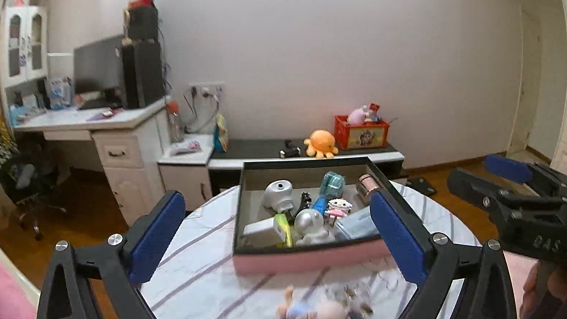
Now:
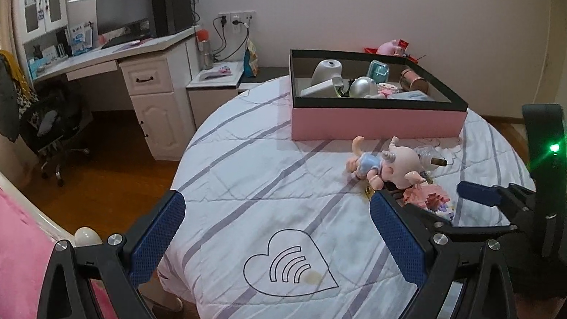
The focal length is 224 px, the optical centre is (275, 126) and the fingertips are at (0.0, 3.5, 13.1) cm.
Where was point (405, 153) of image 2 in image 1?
[326, 310]
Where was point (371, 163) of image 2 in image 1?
[299, 311]
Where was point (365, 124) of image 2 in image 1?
[306, 261]
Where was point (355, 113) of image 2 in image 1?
[294, 256]
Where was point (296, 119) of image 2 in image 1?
[238, 263]
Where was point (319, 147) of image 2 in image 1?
[259, 284]
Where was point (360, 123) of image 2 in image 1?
[300, 261]
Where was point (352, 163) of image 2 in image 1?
[282, 309]
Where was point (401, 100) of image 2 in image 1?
[341, 241]
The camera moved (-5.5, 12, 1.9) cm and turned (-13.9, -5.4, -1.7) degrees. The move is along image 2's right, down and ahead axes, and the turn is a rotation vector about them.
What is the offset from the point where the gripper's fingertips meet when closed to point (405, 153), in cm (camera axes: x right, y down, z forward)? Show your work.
Match in image 1: (326, 310)
Lens distortion: too large to triangulate
Depth: about 18.2 cm
Right of the camera: about 12.1 cm
Down from the camera: about 2.5 cm
From the fingertips = (right, down, depth) - fingertips = (12.1, 2.5, 18.2) - (0.0, 3.5, 13.1) = (12.1, -1.0, 5.1) cm
Between the fingers? no
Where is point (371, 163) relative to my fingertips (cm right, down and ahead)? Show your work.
Match in image 1: (299, 311)
Lens distortion: too large to triangulate
Depth: about 20.3 cm
Right of the camera: about 9.4 cm
Down from the camera: about 3.6 cm
From the fingertips = (right, down, depth) - fingertips = (9.4, 3.6, 20.3) - (0.0, 3.5, 13.1) = (9.4, 0.1, 7.2) cm
Between the fingers? no
